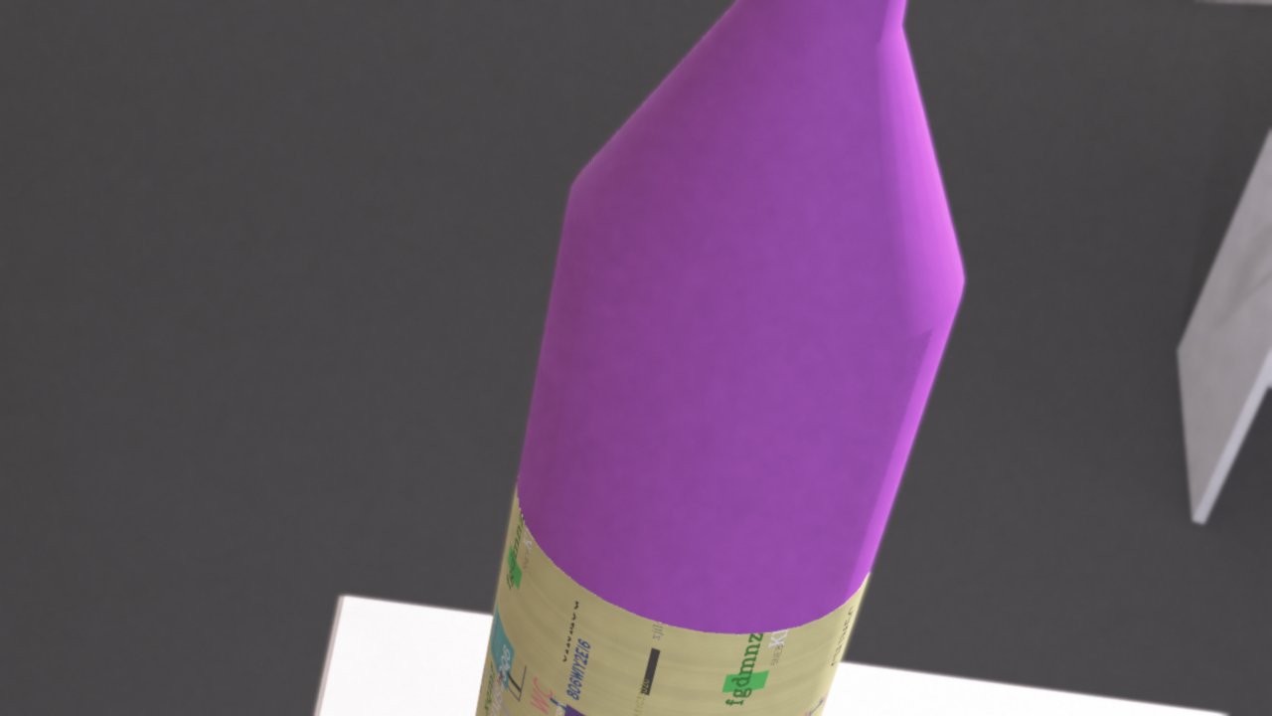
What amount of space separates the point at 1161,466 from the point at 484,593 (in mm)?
927

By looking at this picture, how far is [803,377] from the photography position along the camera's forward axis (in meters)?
0.35

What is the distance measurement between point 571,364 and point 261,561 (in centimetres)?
146.6

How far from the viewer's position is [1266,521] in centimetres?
216.4

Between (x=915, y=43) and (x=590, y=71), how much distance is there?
0.70m

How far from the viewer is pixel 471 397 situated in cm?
208.0

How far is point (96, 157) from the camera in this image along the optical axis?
238.2 centimetres

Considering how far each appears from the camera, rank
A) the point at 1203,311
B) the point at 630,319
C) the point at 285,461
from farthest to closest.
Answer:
1. the point at 1203,311
2. the point at 285,461
3. the point at 630,319

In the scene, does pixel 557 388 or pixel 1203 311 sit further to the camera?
pixel 1203 311

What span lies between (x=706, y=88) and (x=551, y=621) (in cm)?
13.1

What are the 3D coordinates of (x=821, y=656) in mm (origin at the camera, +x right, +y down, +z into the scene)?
(43, 70, 412)

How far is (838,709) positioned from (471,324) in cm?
163.9

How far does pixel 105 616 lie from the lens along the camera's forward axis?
167.9 centimetres

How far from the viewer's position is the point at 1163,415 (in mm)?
2326

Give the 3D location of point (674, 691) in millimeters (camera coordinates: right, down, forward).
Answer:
(9, 76, 399)

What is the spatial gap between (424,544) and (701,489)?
1.51m

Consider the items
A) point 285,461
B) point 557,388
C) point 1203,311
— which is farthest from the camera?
point 1203,311

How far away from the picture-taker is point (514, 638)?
0.42 metres

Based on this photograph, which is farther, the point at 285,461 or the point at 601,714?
the point at 285,461

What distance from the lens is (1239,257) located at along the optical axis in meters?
2.26

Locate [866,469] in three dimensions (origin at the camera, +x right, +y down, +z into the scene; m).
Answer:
(0.049, 0.024, 0.376)

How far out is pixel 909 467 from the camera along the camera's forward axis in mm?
2122
